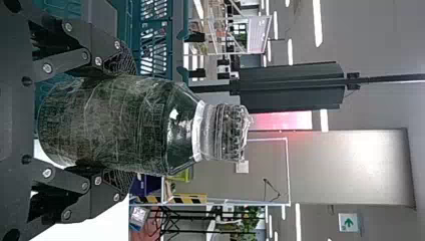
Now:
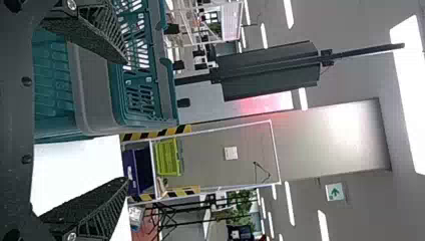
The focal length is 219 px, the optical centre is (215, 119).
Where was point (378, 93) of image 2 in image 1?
[407, 124]
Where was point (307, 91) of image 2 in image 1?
[329, 113]
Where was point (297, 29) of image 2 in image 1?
[325, 49]
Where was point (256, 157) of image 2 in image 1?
[267, 174]
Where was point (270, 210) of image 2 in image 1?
[277, 230]
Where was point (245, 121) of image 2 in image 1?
[259, 135]
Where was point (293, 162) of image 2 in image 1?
[306, 184]
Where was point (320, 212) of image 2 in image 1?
[330, 240]
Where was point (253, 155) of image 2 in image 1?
[264, 171]
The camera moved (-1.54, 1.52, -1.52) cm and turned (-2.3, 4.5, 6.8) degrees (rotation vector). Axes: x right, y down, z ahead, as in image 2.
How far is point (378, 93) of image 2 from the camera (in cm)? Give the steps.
Same point in image 1: (407, 124)
Lens distortion: small
With the camera's turn undone = (407, 124) rotated by (2.3, -4.5, -6.8) degrees = (378, 95)
Disparity in y = 95 - 93 = 2 px, too small to triangulate
Depth: about 213.6 cm
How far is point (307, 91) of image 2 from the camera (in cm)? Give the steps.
Same point in image 1: (329, 113)
Lens distortion: small
With the camera's turn undone = (329, 113) rotated by (2.3, -4.5, -6.8) degrees = (306, 93)
Disparity in y = 93 - 91 = 2 px, too small to triangulate
Depth: about 354.3 cm
